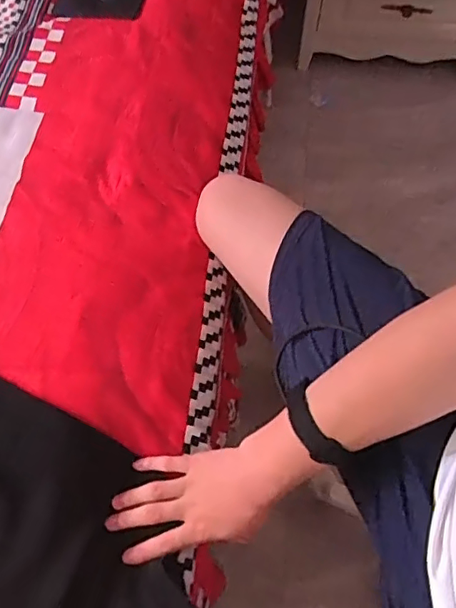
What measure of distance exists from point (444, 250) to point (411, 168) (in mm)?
226

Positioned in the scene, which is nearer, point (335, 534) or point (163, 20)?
point (163, 20)

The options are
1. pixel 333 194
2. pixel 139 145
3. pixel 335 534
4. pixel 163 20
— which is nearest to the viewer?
pixel 139 145

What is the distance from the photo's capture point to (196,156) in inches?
30.65

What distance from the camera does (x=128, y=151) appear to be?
74.7cm

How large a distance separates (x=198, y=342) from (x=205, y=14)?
587 millimetres

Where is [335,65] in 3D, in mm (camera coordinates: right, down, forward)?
(276, -611, 1322)

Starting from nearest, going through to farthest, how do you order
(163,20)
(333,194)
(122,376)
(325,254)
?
(325,254) → (122,376) → (163,20) → (333,194)

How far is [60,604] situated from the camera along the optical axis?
1.850ft

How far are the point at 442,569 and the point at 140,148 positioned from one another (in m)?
0.591

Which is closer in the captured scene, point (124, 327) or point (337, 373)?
point (337, 373)

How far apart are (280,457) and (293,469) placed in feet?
0.057

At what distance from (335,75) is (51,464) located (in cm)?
113.2

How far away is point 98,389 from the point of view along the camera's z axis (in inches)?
24.89

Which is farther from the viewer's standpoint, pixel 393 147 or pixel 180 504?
pixel 393 147

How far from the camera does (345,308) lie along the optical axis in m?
0.552

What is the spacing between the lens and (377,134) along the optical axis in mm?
1339

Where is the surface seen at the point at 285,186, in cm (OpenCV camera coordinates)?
(13.9, -29.2, 130.7)

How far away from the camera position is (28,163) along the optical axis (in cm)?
75.2

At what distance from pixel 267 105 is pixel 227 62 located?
338 mm

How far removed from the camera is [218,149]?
0.798m

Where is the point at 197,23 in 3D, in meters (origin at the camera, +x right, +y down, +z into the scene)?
(-0.052, -0.489, 0.867)

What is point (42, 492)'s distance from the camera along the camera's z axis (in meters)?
0.591
